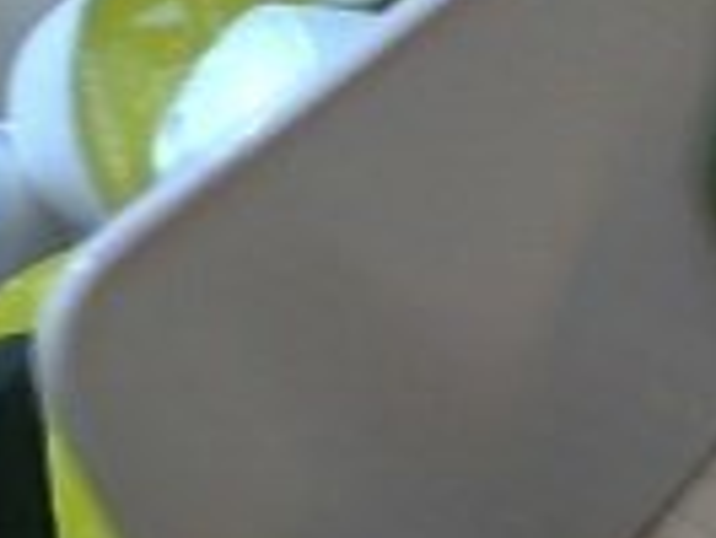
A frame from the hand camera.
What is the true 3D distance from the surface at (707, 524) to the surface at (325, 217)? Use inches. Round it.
5 inches or so.
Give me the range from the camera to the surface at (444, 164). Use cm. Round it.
About 10 centimetres from the camera.
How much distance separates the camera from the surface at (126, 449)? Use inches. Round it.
I'd say 3 inches.
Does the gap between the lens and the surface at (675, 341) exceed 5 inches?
yes
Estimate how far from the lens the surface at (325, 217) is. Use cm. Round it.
Maybe 9 centimetres.
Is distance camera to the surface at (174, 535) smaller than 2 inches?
no
